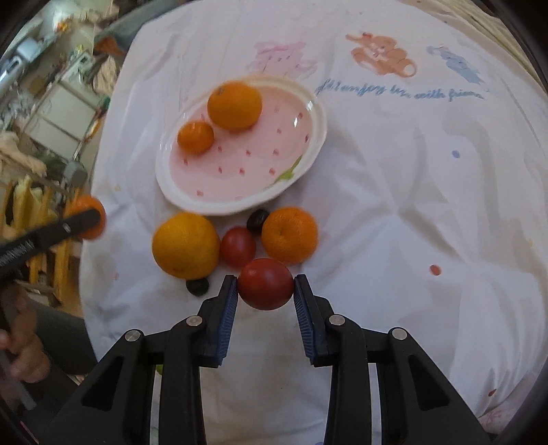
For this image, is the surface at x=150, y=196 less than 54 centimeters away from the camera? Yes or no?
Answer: yes
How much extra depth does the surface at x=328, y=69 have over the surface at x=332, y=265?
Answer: approx. 6 centimeters
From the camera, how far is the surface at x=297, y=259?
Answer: approx. 16 centimeters
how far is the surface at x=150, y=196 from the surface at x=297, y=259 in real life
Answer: approx. 19 centimeters
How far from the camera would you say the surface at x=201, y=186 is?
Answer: approx. 22 centimeters
